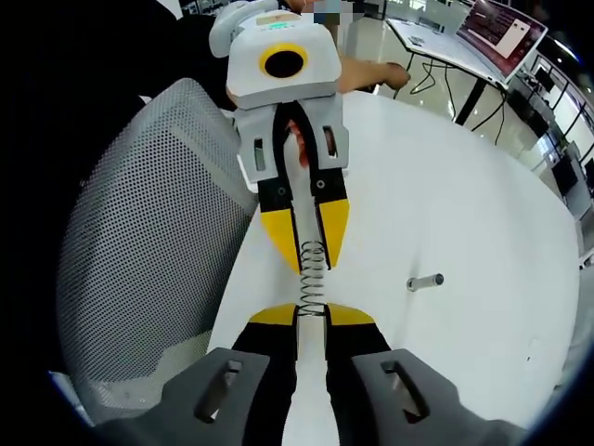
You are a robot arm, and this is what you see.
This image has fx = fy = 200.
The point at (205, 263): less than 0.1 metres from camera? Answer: no
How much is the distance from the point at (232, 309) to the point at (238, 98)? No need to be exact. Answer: Close to 0.21 metres.
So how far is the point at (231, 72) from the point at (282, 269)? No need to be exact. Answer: That's roughly 0.19 metres.
